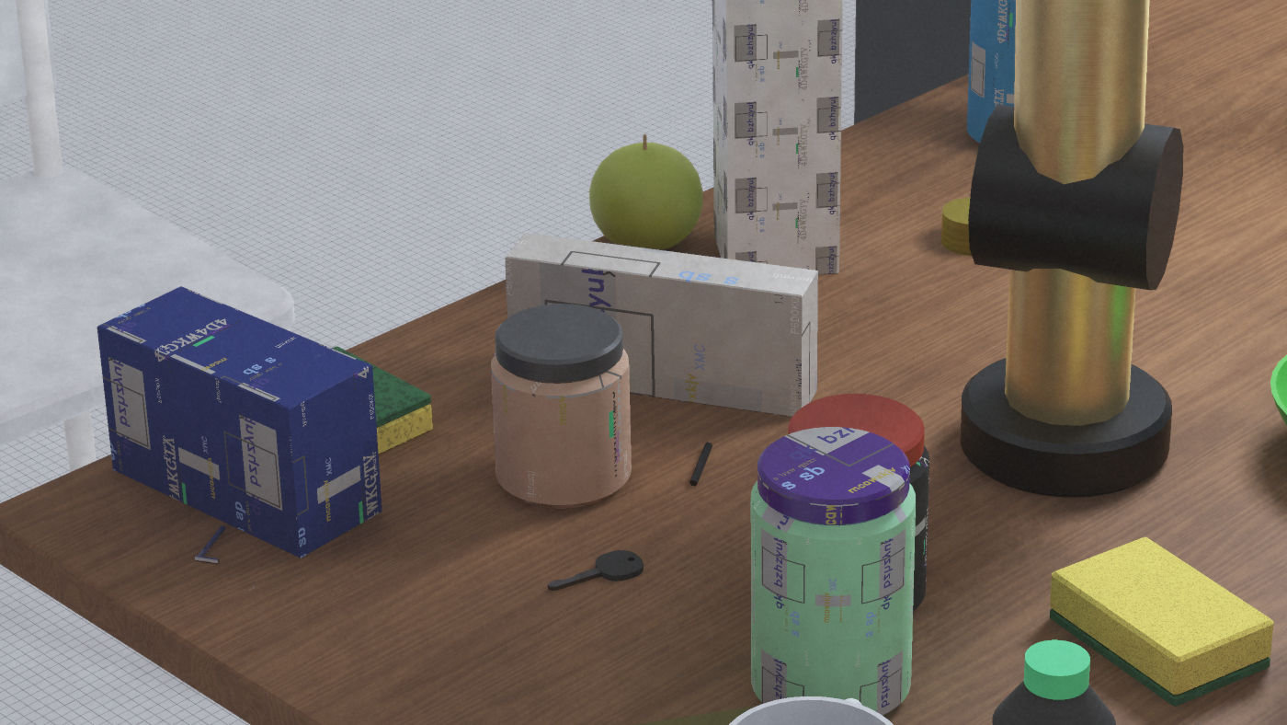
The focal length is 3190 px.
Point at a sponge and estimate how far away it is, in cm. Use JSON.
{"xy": [1161, 620], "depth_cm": 165.6}
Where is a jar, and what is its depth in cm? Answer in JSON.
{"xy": [561, 406], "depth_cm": 178.6}
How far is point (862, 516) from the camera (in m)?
1.567
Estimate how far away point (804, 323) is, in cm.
188.8
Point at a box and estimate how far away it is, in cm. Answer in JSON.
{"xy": [242, 420], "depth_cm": 176.7}
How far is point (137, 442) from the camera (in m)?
1.844
